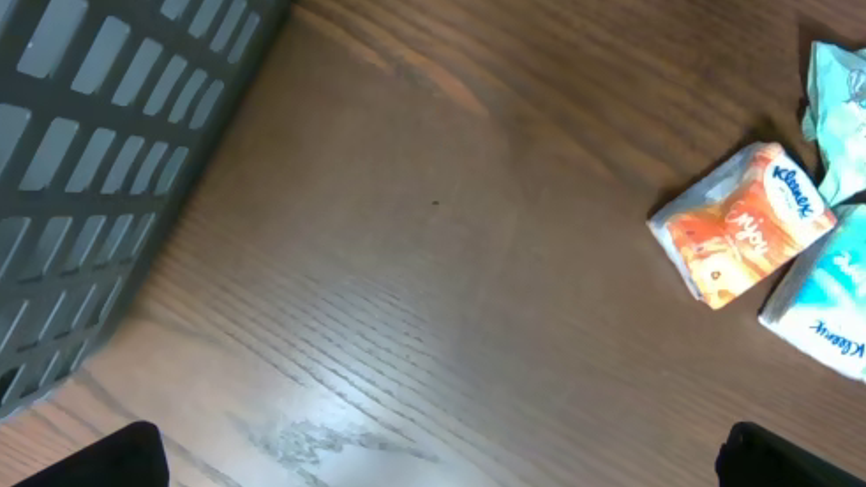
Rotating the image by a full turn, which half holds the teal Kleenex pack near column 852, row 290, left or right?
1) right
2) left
1
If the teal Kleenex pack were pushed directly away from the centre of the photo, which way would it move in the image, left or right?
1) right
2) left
1
